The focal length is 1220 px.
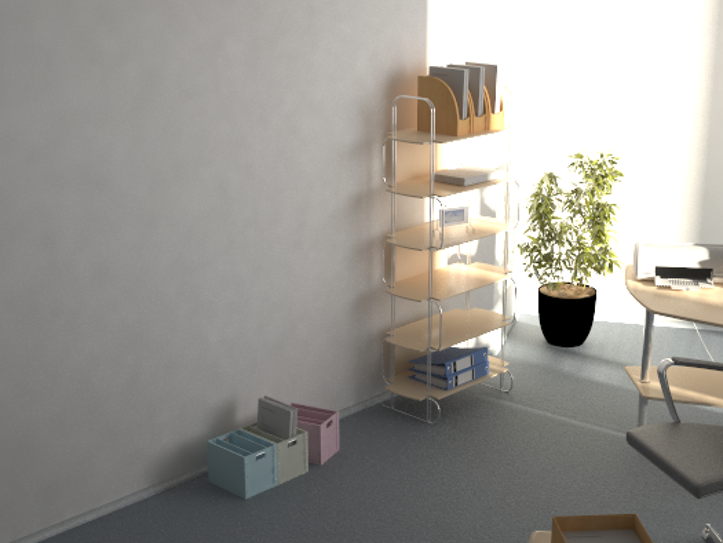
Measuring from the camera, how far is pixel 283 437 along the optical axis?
533 cm

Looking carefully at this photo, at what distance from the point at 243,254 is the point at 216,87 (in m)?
0.75

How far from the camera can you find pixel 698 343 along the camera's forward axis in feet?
23.0

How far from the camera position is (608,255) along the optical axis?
733cm

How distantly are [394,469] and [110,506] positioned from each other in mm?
1253

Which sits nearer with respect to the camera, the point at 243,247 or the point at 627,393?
the point at 243,247

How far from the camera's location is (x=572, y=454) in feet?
18.3

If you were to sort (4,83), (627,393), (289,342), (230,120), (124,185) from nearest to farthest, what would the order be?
1. (4,83)
2. (124,185)
3. (230,120)
4. (289,342)
5. (627,393)

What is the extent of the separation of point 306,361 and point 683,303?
174 centimetres

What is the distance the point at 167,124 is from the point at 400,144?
135cm

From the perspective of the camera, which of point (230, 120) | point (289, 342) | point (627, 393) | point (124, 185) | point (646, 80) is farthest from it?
point (646, 80)

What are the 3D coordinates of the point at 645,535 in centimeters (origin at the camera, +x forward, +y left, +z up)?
(313, -73, -68)

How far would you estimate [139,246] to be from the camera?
4922 millimetres

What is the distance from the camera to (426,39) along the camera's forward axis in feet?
19.5

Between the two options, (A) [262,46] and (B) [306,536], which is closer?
(B) [306,536]

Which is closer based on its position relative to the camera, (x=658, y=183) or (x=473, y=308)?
(x=473, y=308)

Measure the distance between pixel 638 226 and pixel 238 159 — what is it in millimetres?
2955

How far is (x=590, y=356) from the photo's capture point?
6819mm

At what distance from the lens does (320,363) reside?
5.84 m

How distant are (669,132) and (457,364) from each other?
6.80ft

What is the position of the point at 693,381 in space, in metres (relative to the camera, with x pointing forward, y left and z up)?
(5.69, -1.54, -0.51)

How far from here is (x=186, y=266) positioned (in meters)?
5.12

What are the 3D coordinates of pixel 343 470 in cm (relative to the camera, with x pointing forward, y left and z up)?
(542, 8, -89)
